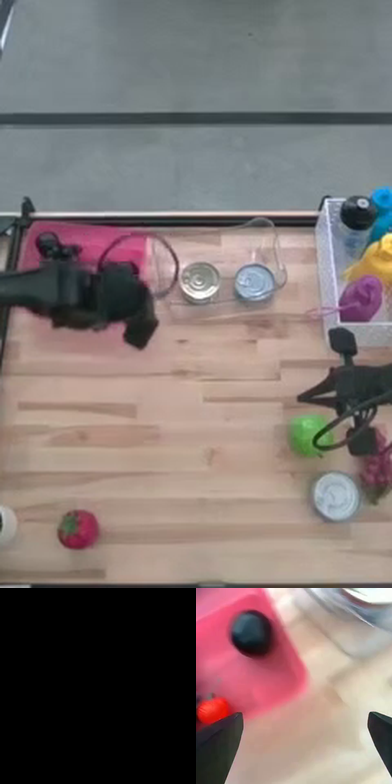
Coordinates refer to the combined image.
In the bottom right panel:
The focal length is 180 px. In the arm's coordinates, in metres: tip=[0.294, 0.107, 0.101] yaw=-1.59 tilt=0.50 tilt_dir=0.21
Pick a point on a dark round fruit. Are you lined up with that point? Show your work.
Dark round fruit: at (251, 633)
Where the gripper would land: (310, 715)
Error right in the image ~ -0.063 m
Error up in the image ~ 0.092 m
Image right, in the arm's axes = (cos(yaw), sin(yaw)) = (cos(-1.59), sin(-1.59)) = (-0.019, -1.000)
Image up, in the arm's axes = (-sin(yaw), cos(yaw)) = (1.000, -0.019)
Move = error right * image right + error up * image up = -0.063 * (-0.019, -1.000) + 0.092 * (1.000, -0.019) = (0.093, 0.061) m
Target = tip + move = (0.294, 0.107) + (0.093, 0.061) = (0.387, 0.168) m
Distance to move = sqrt(0.093**2 + 0.061**2) = 0.111 m
Lined up (within 0.02 m)? 0.111 >= 0.02, so no
